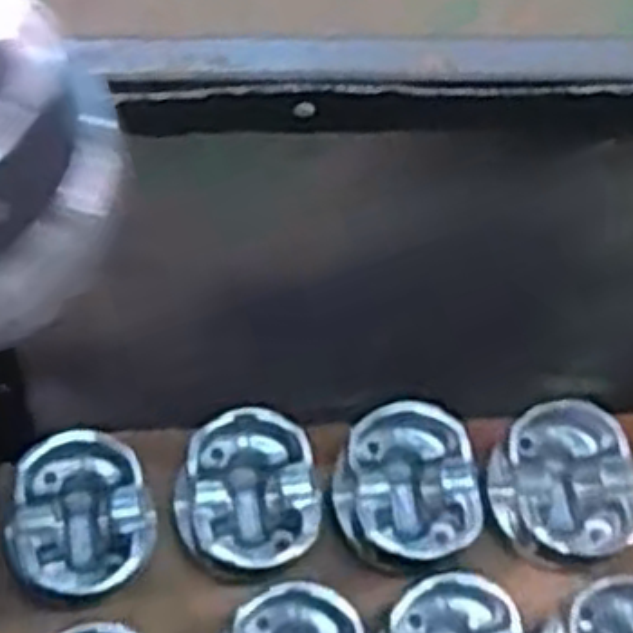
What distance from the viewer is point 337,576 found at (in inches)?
27.51

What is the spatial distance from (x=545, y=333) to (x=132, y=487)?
0.822 feet

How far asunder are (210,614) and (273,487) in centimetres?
8.0

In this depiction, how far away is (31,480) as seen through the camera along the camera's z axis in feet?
2.18

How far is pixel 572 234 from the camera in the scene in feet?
1.91

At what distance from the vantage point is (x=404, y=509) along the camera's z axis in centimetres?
72.6

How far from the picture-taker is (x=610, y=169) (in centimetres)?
51.7

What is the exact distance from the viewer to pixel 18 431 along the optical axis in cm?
70.8

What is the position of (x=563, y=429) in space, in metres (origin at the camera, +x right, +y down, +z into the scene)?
(0.145, 0.065, 0.737)

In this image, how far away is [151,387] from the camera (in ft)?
2.33

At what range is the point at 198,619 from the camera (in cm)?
69.7

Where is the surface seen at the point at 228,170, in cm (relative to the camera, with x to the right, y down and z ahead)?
(-3.7, -6.1, 49.1)

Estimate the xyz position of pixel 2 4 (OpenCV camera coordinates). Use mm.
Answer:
(-62, -61, 224)

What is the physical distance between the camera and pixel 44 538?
66.0cm

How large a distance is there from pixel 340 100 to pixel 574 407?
337mm
